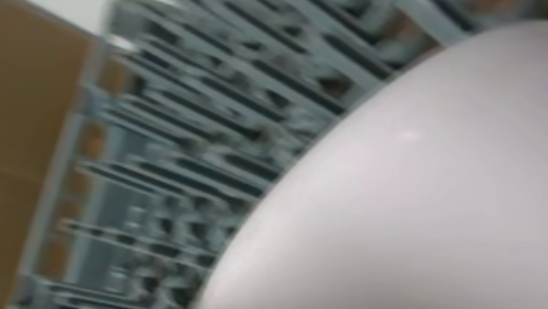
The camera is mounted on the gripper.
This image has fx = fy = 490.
<question>How far does the point at (95, 266) lie from the point of view of this shot (centimetres)?</question>
<answer>45.4 centimetres</answer>
<question>Checking: how far is the point at (259, 82) from the point at (160, 39) (centimetres)?</question>
<answer>13.5 centimetres</answer>
<question>30 centimetres — is the point at (6, 199) closer than that to the camera? Write 1 for yes and 0 for no.</question>
<answer>0</answer>
<question>What's the straight distance from the point at (131, 213) over to the point at (39, 273) (centimetres)?</question>
<answer>10.3 centimetres</answer>
<question>Looking at this photo, what's the depth of the point at (259, 82) (centimetres)?</question>
<answer>37.7 centimetres</answer>
<question>Looking at this photo, what's the depth of the point at (131, 213) (centimetres)?</question>
<answer>47.7 centimetres</answer>
<question>How far does the point at (160, 39) lie from the point of view of this shot (centimetres)?</question>
<answer>45.7 centimetres</answer>
<question>What's nearer the camera in this picture, the point at (68, 17) or the point at (39, 273)?</question>
<answer>the point at (39, 273)</answer>
